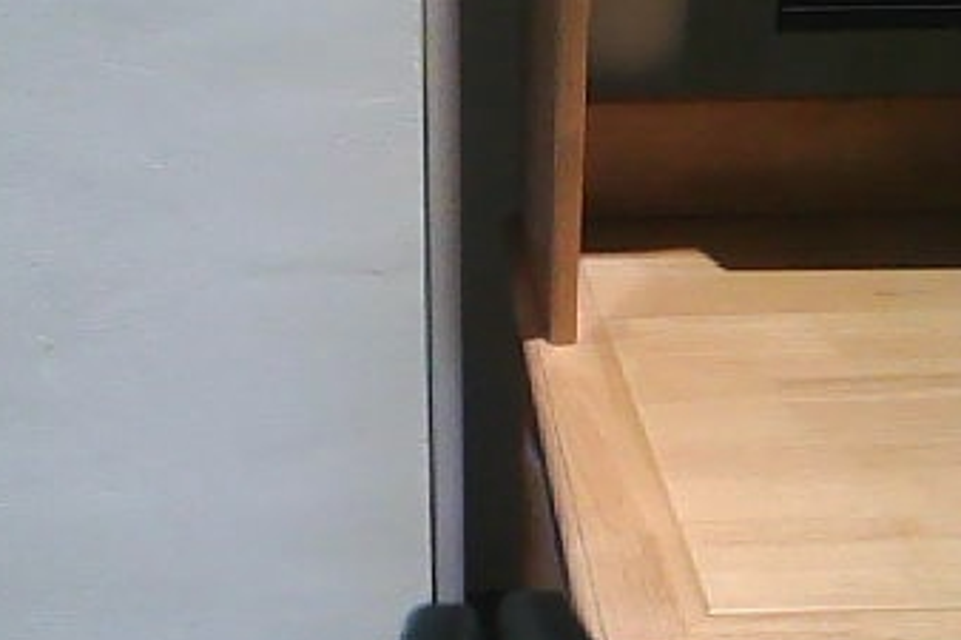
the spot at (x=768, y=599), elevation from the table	0.0 cm.
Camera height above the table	30.0 cm.
